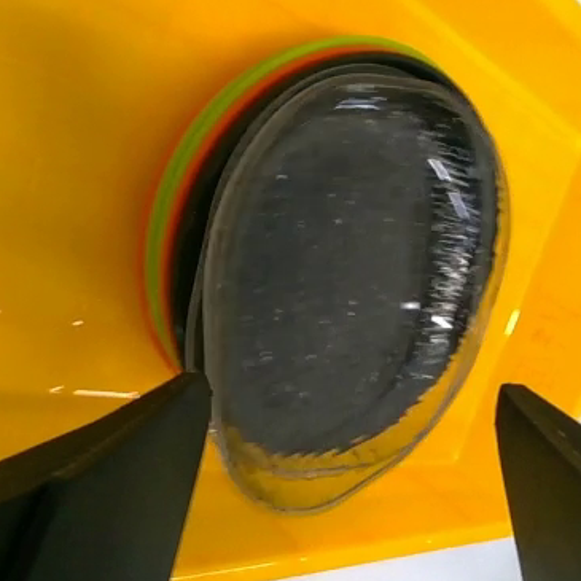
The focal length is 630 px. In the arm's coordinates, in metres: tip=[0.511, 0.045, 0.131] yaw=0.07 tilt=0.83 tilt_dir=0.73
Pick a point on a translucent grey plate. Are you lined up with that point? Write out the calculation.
Translucent grey plate: at (343, 285)
Going straight down, the gripper lands at: (223, 313)
Error right in the image ≈ 0.051 m
Error up in the image ≈ -0.004 m
Image right, in the arm's axes = (cos(yaw), sin(yaw)) = (cos(0.07), sin(0.07)) = (0.998, 0.070)
Image up, in the arm's axes = (-sin(yaw), cos(yaw)) = (-0.070, 0.998)
Move = error right × image right + error up × image up = 0.051 × (0.998, 0.070) + (-0.004) × (-0.070, 0.998) = (0.051, 0.000) m
Target = tip + move = (0.511, 0.045) + (0.051, 0.000) = (0.562, 0.045) m
Distance to move = √(0.051² + 0.000²) = 0.051 m
Lined up (within 0.02 m)? 0.051 ≥ 0.02, so no
